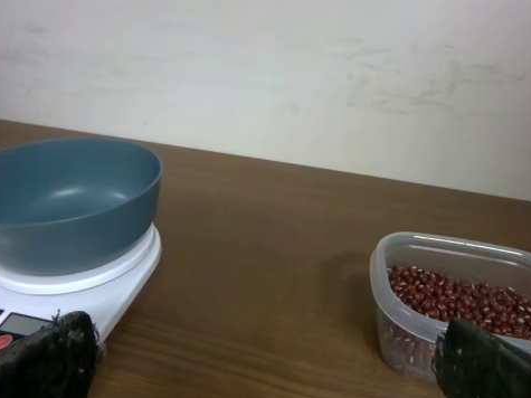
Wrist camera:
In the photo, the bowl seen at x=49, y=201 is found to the left of the gripper.
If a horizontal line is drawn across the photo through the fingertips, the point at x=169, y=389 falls below it.
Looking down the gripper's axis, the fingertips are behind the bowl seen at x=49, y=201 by 10.4 inches.
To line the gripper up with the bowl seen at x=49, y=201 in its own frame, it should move 9.1 inches left and 3.3 inches down.
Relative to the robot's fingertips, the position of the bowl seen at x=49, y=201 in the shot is higher.
